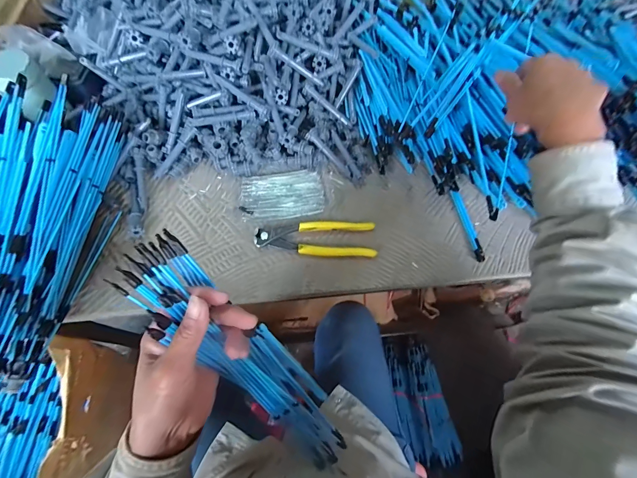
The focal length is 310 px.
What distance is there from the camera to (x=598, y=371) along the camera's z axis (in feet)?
0.766

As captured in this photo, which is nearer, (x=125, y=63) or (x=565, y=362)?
(x=565, y=362)

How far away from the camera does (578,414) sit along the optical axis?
0.732 feet

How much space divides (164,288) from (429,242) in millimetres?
347

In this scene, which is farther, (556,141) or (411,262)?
(411,262)

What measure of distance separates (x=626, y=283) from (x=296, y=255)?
0.331m

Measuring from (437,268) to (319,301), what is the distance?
0.618 m

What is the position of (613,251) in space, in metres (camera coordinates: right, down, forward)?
(0.232, 0.010, 0.247)

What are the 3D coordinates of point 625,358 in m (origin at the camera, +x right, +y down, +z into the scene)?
(0.227, 0.089, 0.233)

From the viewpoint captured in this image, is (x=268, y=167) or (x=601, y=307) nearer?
(x=601, y=307)

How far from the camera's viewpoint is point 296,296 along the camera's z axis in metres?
0.412

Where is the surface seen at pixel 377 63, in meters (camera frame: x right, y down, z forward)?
(0.095, -0.282, 0.506)

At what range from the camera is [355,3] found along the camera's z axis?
1.738 ft

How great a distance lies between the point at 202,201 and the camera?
1.543 feet

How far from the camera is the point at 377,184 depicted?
0.485 m

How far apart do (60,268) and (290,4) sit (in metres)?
0.477

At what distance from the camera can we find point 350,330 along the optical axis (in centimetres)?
62.1

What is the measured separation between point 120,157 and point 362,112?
37.0 cm

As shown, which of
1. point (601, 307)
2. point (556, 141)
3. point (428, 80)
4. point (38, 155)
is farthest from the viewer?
point (428, 80)

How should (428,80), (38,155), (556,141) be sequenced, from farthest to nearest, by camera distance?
(428,80)
(38,155)
(556,141)

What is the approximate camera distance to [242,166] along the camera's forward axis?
1.581 feet

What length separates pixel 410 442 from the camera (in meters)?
0.860

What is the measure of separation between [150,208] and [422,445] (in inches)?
36.33
